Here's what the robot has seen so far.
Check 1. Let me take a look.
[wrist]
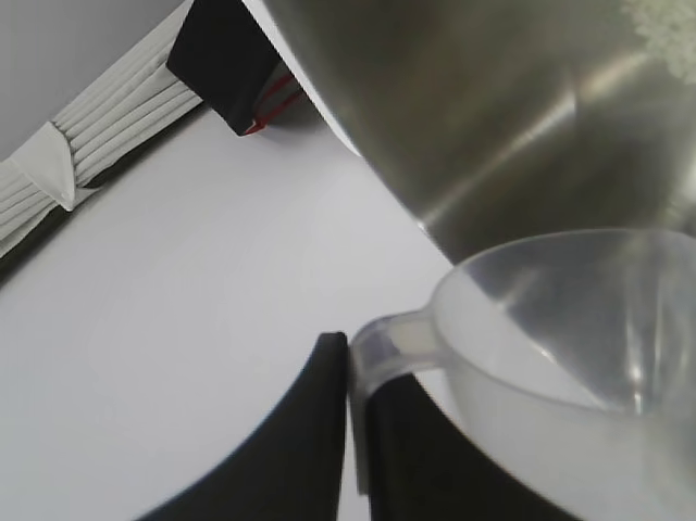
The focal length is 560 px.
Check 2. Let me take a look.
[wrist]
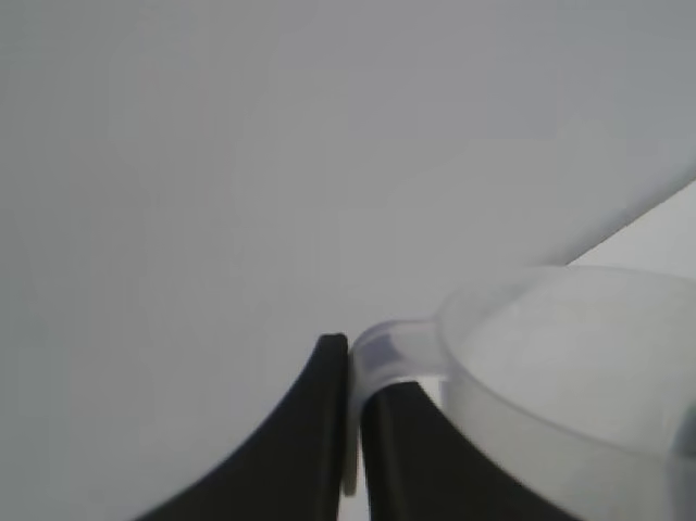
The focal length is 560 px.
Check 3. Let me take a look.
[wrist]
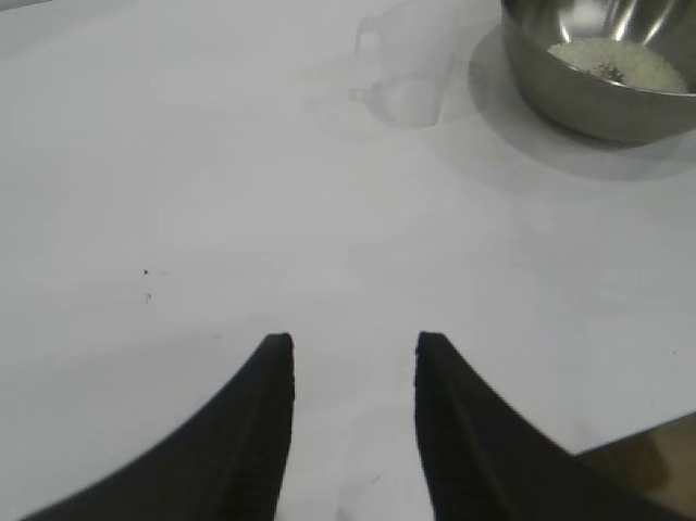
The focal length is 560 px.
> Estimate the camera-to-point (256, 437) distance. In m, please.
Estimated at 0.083m.
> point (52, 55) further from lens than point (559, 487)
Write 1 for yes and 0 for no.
1
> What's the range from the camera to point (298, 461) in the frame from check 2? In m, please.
0.074m or so.
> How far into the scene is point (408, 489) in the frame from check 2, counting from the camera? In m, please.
Close to 0.067m.
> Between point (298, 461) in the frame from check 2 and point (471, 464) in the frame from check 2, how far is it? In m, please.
0.023m
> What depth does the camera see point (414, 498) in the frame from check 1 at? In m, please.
0.065m, roughly.
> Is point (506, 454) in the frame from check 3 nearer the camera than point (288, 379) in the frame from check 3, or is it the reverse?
Point (506, 454) in the frame from check 3 is closer to the camera.
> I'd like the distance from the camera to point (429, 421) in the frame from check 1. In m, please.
Its depth is about 0.086m.
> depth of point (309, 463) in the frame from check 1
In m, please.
0.073m from the camera.
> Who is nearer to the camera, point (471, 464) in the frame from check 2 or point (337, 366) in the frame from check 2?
Point (471, 464) in the frame from check 2 is nearer.
